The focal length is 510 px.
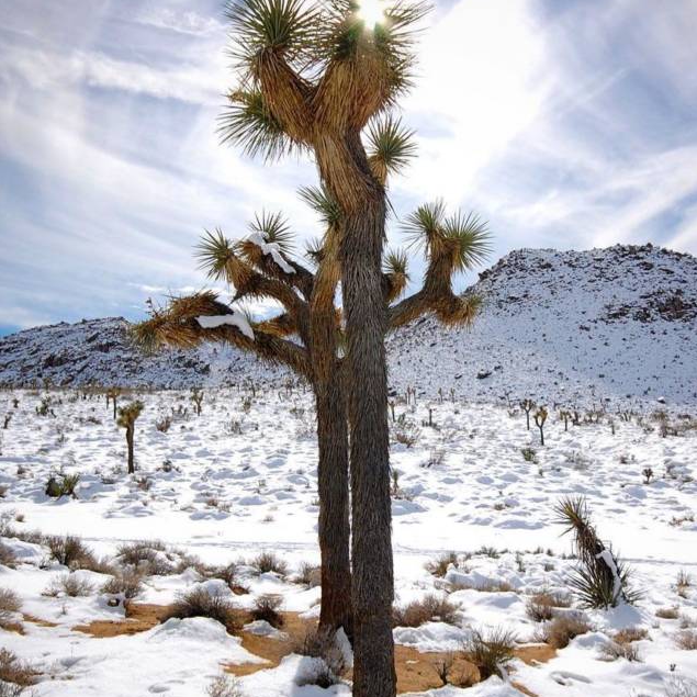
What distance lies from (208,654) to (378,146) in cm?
572

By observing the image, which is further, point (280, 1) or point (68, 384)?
point (68, 384)

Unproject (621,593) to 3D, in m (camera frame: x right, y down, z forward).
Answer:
(3.86, 3.46, 6.76)

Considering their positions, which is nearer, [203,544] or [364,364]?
[364,364]

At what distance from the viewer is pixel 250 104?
5.29 m

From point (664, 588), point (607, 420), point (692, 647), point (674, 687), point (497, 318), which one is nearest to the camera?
point (674, 687)

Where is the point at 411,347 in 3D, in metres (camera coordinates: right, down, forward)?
(5.89, -0.04, 47.28)

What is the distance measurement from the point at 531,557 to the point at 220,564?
561 cm

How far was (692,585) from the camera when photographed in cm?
739

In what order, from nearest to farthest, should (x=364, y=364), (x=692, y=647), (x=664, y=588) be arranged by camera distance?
(x=364, y=364)
(x=692, y=647)
(x=664, y=588)

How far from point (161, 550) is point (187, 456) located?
806cm

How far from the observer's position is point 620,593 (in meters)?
6.73

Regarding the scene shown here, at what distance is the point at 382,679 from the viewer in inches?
123

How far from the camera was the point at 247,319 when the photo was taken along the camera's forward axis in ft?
20.6

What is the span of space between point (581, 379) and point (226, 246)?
110ft

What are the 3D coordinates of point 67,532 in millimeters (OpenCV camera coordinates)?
(-5529, 3665, 10294)

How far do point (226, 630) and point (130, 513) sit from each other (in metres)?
7.28

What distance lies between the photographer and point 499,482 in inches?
563

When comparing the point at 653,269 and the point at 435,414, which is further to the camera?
the point at 653,269

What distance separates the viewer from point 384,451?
3382 millimetres

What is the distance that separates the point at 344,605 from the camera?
5.56m

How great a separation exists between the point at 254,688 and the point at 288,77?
4994 millimetres

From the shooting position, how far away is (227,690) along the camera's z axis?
4.23 m
